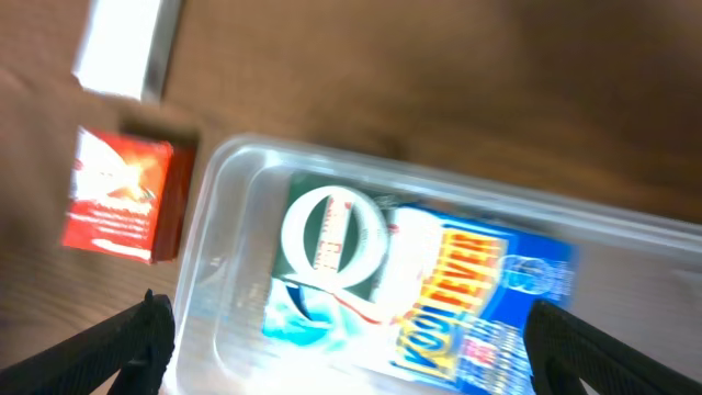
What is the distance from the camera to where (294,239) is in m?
0.207

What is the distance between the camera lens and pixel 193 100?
0.280 meters

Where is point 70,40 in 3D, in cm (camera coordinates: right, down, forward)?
(-23.4, -13.2, 29.7)

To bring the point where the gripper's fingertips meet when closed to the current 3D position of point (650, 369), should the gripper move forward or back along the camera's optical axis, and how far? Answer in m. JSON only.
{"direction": "back", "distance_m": 0.034}

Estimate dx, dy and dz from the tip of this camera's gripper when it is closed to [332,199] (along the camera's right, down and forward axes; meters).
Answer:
(-0.008, -0.033, 0.110)

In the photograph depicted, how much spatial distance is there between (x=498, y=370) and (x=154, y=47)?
0.319 meters

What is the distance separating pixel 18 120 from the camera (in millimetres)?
300

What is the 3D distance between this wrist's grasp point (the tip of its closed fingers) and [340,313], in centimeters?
13.6

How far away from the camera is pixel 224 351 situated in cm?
26.5

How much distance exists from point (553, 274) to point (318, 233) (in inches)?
5.49

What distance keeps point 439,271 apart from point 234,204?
157mm

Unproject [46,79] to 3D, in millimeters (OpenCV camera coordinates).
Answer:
(-255, -99, 298)

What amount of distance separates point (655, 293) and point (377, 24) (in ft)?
0.862

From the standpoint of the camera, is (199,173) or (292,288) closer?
(292,288)

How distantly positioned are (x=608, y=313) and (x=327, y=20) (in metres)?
0.284

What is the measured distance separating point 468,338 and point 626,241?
0.126 metres

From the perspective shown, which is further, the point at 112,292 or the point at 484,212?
the point at 112,292

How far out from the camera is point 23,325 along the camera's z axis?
0.289 meters

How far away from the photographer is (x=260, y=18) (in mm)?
277

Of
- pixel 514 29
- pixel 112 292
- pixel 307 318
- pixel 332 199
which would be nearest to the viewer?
pixel 332 199

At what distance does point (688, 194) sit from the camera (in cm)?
23.0

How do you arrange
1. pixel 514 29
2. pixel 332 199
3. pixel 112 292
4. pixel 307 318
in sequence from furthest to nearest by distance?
pixel 112 292 → pixel 514 29 → pixel 307 318 → pixel 332 199

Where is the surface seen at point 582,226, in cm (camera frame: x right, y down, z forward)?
(15.8, 2.1, 23.7)

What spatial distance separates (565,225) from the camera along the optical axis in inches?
9.38

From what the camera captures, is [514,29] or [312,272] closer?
[312,272]

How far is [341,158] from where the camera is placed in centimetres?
26.2

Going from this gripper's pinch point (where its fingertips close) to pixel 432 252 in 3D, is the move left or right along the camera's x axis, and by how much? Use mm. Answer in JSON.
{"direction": "right", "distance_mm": 52}
